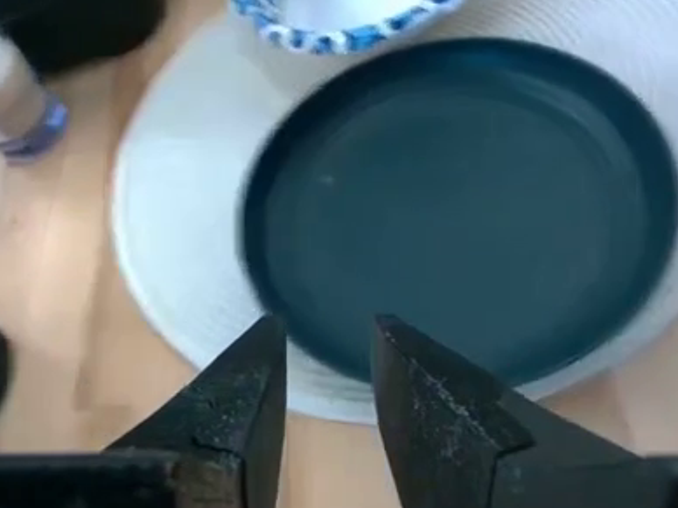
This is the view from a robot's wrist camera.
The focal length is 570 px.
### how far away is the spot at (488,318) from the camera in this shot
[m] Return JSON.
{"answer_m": 0.254}

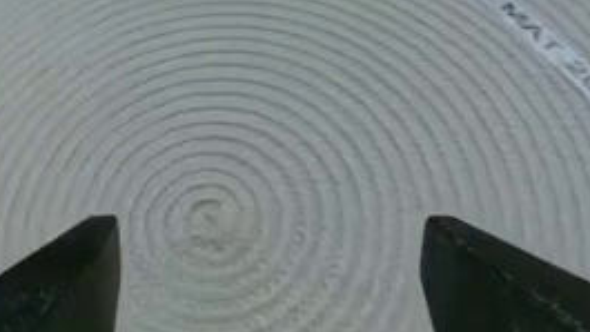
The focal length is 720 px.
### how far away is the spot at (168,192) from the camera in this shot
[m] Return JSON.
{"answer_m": 0.230}

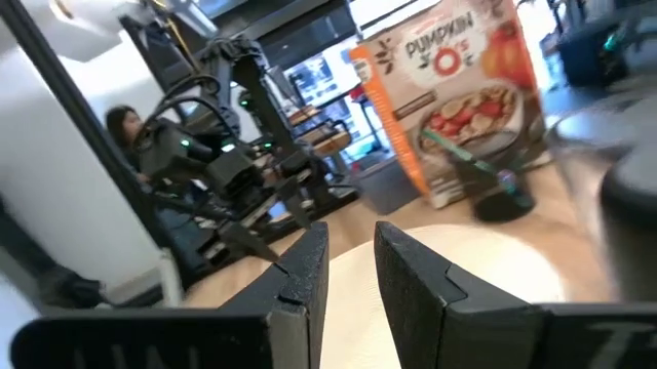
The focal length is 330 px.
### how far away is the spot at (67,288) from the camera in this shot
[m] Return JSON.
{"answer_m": 0.767}

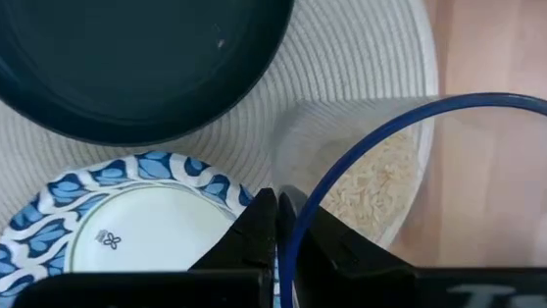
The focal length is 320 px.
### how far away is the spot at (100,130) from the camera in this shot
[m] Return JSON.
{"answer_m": 0.185}

